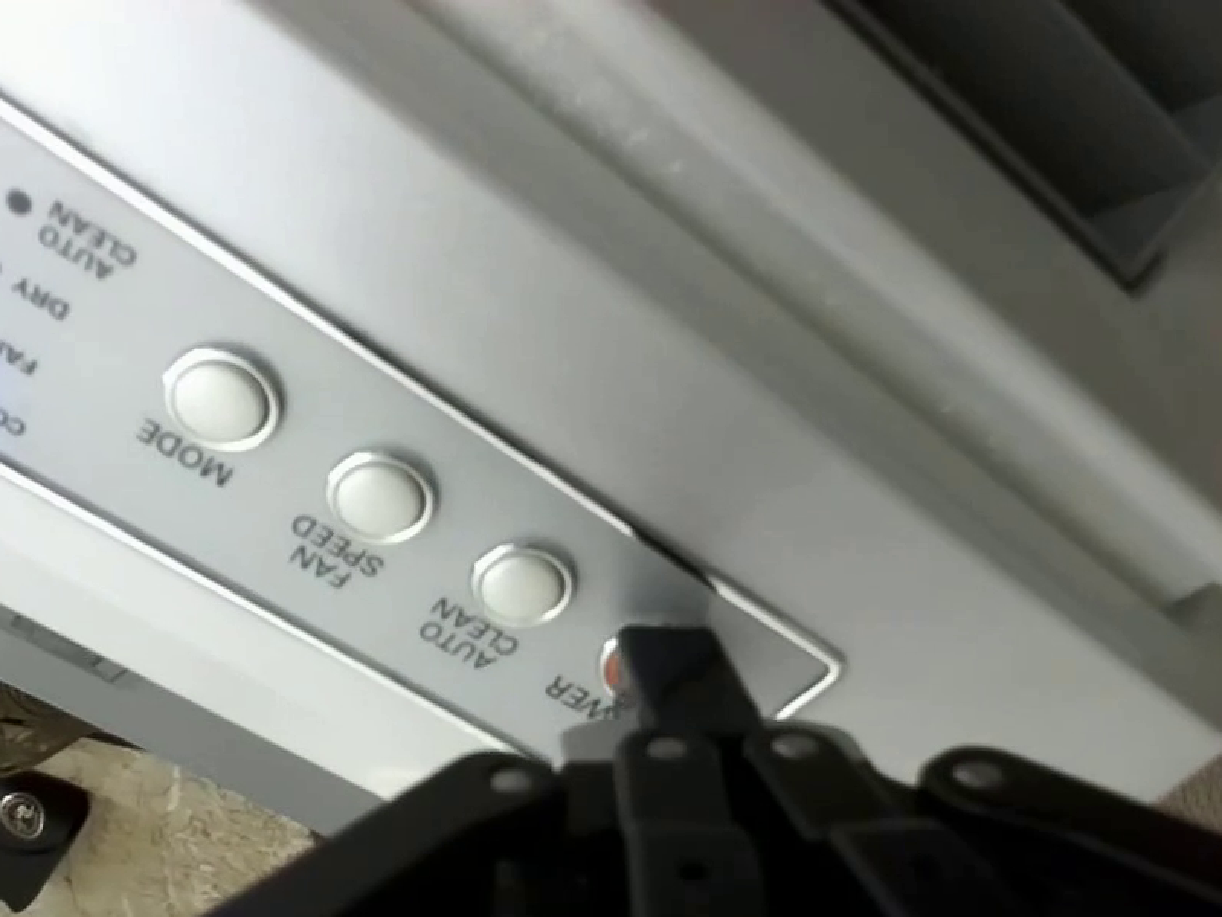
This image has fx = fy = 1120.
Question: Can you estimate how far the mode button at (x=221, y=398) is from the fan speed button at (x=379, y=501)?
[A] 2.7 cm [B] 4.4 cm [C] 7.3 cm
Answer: A

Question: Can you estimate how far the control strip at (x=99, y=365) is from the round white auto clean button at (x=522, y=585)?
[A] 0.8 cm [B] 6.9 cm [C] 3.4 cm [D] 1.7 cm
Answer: B

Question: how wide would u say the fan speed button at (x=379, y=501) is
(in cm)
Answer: 1.6 cm

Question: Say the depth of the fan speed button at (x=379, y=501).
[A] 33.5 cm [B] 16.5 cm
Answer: B

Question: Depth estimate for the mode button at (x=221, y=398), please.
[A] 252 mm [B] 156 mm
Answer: B

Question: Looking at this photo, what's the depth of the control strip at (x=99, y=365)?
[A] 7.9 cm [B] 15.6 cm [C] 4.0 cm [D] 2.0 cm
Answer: B

